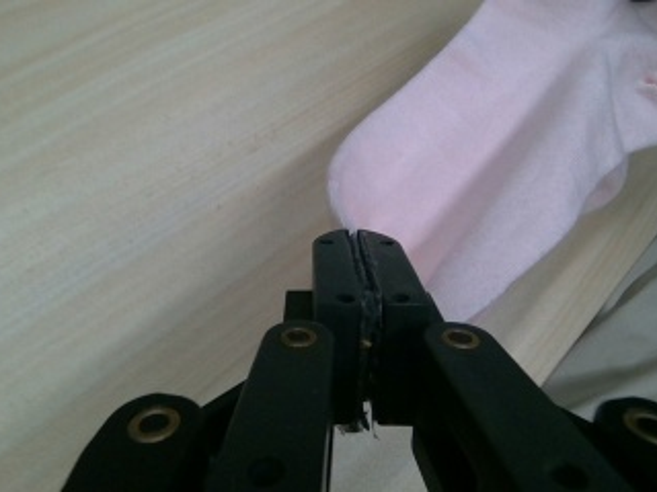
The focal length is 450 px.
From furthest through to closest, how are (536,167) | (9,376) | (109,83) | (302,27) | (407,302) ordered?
(302,27), (109,83), (536,167), (9,376), (407,302)

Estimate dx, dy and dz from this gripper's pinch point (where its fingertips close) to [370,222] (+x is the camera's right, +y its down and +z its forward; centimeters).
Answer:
(0.7, -1.5, 3.0)

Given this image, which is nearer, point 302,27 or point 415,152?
point 415,152

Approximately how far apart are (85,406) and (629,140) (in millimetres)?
213

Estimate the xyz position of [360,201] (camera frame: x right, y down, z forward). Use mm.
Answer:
(10, -14, 143)

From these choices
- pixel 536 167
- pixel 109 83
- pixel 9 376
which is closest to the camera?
pixel 9 376

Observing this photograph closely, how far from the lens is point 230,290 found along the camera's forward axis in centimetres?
15.9

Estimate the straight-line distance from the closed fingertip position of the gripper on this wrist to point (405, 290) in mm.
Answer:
29

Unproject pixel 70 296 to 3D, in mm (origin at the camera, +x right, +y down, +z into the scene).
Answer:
(-86, 17, 145)

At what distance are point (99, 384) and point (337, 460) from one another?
0.08 metres

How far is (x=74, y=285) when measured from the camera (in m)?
0.15

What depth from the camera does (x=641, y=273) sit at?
0.25 metres

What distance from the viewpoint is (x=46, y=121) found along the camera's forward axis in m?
0.16

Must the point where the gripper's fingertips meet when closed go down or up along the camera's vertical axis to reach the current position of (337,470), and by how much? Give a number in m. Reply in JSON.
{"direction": "down", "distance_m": 0.067}

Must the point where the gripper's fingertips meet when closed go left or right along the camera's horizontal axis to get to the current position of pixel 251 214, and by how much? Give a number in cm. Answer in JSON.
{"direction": "left", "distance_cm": 3.6}

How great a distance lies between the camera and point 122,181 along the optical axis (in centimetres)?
16.2

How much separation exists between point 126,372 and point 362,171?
0.330 ft

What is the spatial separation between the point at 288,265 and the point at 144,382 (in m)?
0.06

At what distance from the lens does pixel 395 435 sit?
0.16 meters

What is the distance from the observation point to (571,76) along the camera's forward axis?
0.544 ft

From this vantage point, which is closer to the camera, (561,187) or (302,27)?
(561,187)

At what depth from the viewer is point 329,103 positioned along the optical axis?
20.0cm

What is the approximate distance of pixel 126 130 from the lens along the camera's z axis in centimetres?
17.0

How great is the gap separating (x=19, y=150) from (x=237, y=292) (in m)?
0.09

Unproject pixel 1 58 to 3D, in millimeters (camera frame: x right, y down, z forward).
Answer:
(-126, -73, 167)

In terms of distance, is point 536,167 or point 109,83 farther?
point 109,83
